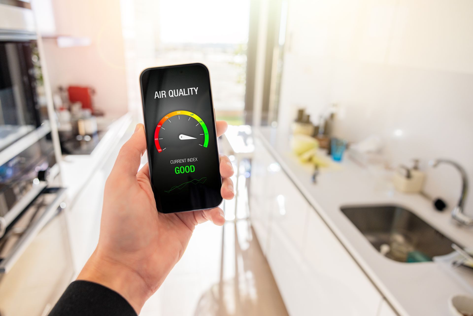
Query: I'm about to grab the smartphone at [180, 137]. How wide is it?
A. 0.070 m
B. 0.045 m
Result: A
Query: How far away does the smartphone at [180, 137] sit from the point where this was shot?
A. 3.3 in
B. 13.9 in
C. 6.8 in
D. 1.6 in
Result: B
